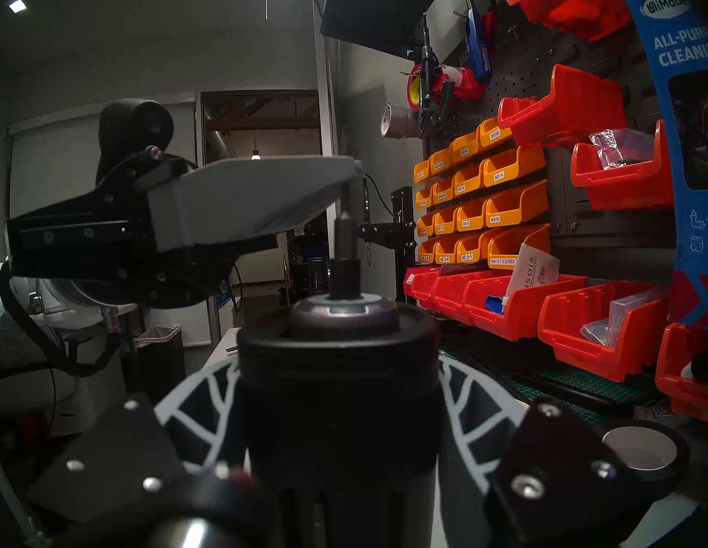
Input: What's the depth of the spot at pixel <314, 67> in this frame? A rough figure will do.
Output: Roughly 233 cm.
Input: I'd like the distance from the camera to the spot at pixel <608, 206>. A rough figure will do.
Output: The spot at pixel <608, 206> sits about 27 cm away.
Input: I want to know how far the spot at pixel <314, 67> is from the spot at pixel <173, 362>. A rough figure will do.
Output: The distance is about 255 cm.
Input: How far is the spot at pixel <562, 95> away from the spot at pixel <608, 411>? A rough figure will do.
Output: Somewhere around 38 cm.
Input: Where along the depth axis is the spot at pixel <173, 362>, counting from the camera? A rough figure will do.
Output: 199 cm, roughly.
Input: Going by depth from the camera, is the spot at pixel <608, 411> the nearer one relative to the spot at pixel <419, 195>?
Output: yes
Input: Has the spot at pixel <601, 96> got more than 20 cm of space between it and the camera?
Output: yes
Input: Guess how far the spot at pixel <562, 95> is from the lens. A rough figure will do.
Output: I'd say 30 cm.
